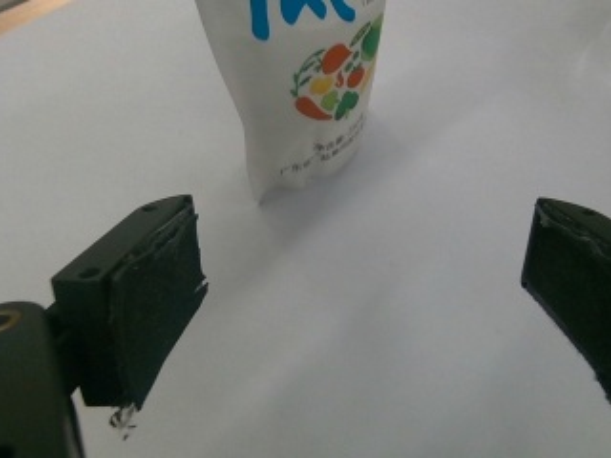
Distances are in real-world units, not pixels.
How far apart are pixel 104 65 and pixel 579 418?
12.94 inches

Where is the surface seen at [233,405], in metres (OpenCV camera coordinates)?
(-0.030, 0.075, 0.179)

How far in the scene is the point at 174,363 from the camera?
18.8 centimetres

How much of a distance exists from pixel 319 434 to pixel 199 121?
183 millimetres

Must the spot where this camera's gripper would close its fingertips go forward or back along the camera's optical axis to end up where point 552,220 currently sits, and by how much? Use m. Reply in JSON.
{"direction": "back", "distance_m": 0.024}

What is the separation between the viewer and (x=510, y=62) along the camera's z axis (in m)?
0.27

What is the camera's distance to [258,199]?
22.4 cm

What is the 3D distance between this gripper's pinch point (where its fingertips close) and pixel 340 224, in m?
0.11

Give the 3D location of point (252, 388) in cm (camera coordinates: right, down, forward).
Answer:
(-2.2, 6.9, 18.2)

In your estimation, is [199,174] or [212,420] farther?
[199,174]

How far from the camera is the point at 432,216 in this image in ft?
0.71

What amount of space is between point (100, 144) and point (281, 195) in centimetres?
11.2

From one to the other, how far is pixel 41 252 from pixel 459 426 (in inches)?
8.38

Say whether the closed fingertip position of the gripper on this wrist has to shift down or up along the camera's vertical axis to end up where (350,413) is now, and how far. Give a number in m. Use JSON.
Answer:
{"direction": "down", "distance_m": 0.076}

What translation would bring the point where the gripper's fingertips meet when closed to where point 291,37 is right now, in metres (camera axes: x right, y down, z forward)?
(-0.023, -0.068, 0.033)

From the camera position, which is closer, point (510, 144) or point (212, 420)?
point (212, 420)

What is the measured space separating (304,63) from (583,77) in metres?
0.21

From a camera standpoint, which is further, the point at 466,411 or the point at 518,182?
the point at 518,182

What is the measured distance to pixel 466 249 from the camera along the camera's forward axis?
20.6cm

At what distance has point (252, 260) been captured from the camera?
209mm

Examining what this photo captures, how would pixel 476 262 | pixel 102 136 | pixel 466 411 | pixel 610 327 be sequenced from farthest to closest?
pixel 102 136 > pixel 476 262 > pixel 466 411 > pixel 610 327

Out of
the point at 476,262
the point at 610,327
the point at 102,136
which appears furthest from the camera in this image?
the point at 102,136

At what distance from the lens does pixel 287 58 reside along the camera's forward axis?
14.9 cm

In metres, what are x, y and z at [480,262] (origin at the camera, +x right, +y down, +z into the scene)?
(0.088, 0.017, 0.203)

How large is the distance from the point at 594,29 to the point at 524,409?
0.885 feet

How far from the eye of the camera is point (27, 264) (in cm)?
21.2

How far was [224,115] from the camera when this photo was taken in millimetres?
254
